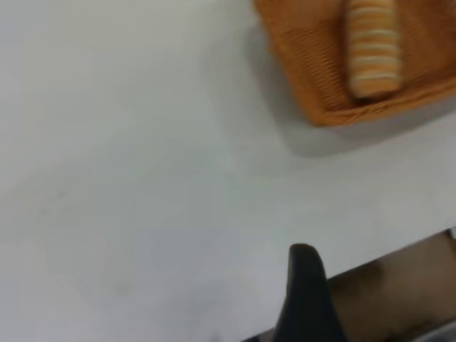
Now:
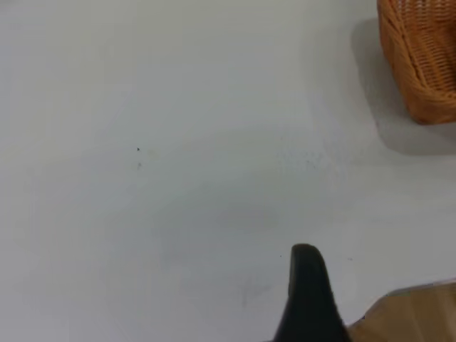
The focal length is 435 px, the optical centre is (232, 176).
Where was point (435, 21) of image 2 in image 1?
[316, 22]
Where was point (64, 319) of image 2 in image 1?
out of view
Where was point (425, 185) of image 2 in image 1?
[331, 183]
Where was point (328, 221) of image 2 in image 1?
[256, 235]
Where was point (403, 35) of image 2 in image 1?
[290, 58]
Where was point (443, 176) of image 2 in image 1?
[344, 172]
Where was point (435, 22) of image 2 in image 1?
[316, 22]
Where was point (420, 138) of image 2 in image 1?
[320, 140]
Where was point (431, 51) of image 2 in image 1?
[317, 53]
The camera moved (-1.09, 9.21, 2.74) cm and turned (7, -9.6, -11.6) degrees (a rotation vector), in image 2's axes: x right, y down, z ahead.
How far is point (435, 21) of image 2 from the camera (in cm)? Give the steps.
Match in image 1: (316, 22)
Lens distortion: small
With the camera's turn undone = (316, 22) rotated by (-7, 9.6, 11.6) degrees = (415, 100)
Parallax in y = 100 - 21 = 79 px
Pixels from centre = 100 - 176 = -76 px
Depth = (focal length * move down - pixels from centre * move ahead) / parallax = (435 * 9.21 - (-76) * 2.74) / 79 = (4006.35 - (-208.24)) / 79 = 4214.59 / 79 = 53.3 cm
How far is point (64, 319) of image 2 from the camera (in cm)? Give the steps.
Match in image 1: out of view, so can't triangulate
Depth ~ 42.5 cm
